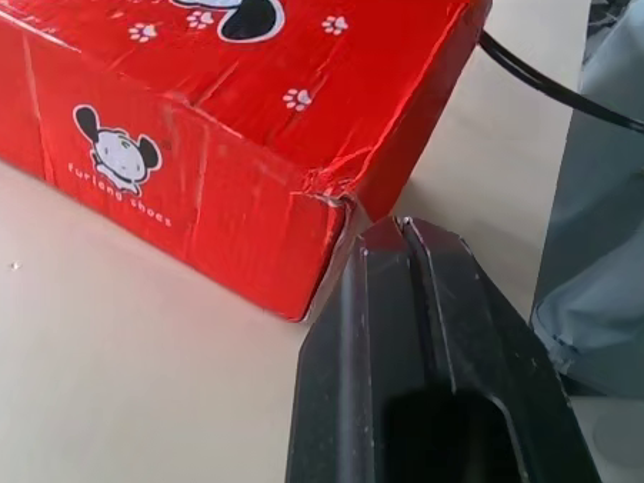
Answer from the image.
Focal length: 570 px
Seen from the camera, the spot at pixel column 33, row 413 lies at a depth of 7.6 in.
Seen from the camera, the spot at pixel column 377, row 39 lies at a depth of 7.5 in.
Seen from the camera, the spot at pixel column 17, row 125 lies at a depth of 8.7 in.
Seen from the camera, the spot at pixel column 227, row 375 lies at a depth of 8.5 in.
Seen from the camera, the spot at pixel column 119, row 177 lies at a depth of 8.5 in.
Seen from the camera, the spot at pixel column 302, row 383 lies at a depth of 2.6 in.
